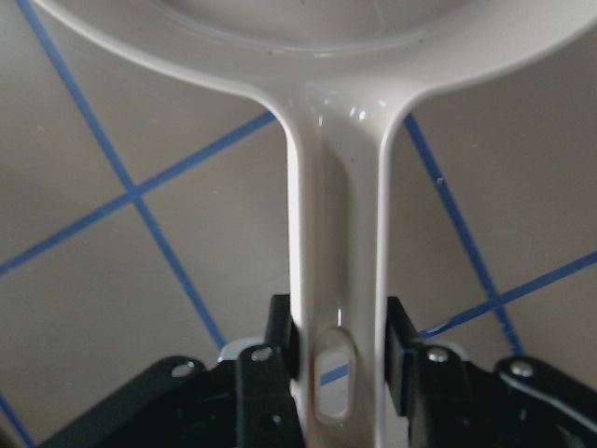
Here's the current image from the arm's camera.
Compute the depth of point column 485, row 282 in camera coordinates. Give it in mm.
381 mm
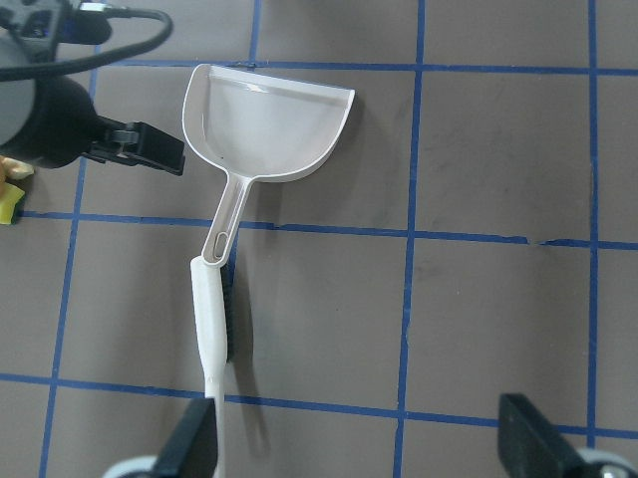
Compute the depth of point column 524, row 270 in camera coordinates. Give it in mm.
610 mm
